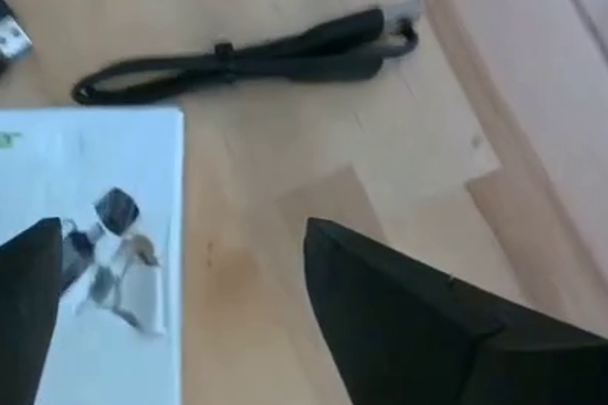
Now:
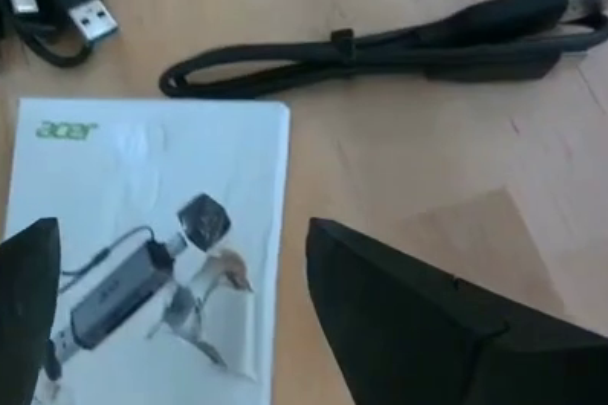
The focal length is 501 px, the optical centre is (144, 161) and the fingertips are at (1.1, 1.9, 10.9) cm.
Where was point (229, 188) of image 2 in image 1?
[137, 182]
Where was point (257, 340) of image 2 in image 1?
[166, 305]
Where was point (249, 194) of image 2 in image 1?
[153, 186]
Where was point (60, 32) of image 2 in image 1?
out of view
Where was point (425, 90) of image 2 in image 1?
[288, 90]
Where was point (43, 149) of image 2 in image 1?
out of view
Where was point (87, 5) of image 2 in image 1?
[3, 25]
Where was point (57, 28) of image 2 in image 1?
out of view
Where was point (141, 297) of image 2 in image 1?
[70, 279]
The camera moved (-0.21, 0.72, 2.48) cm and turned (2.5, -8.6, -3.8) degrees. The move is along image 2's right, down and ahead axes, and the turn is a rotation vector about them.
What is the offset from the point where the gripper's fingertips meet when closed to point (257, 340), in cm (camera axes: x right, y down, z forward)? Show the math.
Same point in image 1: (166, 305)
Lens distortion: small
With the camera's turn undone = (166, 305) rotated by (-2.5, 8.6, 3.8) degrees = (232, 335)
Parallax in x = 232 − 257 = -25 px
Pixels from centre = 232 − 144 = 88 px
Depth = (focal length × move right − pixels from centre × move ahead) ÷ parallax = (501 × (-0.21) − 88 × 2.48) ÷ (-25) = (-105.21 − 218.24) ÷ (-25) = -323.45 ÷ (-25) = 12.9 cm
Right of the camera = (x − centre x) × depth ÷ focal length = (257 − 144) × 12.9 ÷ 501 = 2.9 cm
Down from the camera = (y − centre y) × depth ÷ focal length = (340 − 161) × 12.9 ÷ 501 = 4.6 cm
Offset = (right, down, depth) − fingertips = (2.9, 4.6, 12.9) − (1.1, 1.9, 10.9) = (1.8, 2.7, 2.0) cm
Would closing now pinch that exact spot? no
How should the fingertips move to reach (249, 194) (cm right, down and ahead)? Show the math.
Same point in image 1: (153, 186)
Lens distortion: small
With the camera's turn undone = (153, 186) rotated by (-2.5, 8.6, 3.8) degrees = (227, 212)
Parallax in x = 227 − 249 = -22 px
Pixels from centre = 227 − 144 = 83 px
Depth = (focal length × move right − pixels from centre × move ahead) ÷ parallax = (501 × (-0.21) − 83 × 2.48) ÷ (-22) = (-105.21 − 205.84) ÷ (-22) = -311.05 ÷ (-22) = 14.1 cm
Right of the camera = (x − centre x) × depth ÷ focal length = (249 − 144) × 14.1 ÷ 501 = 3.0 cm
Down from the camera = (y − centre y) × depth ÷ focal length = (194 − 161) × 14.1 ÷ 501 = 0.9 cm
Offset = (right, down, depth) − fingertips = (3.0, 0.9, 14.1) − (1.1, 1.9, 10.9) = (1.9, -1.0, 3.2) cm
Would closing now pinch that exact spot? no
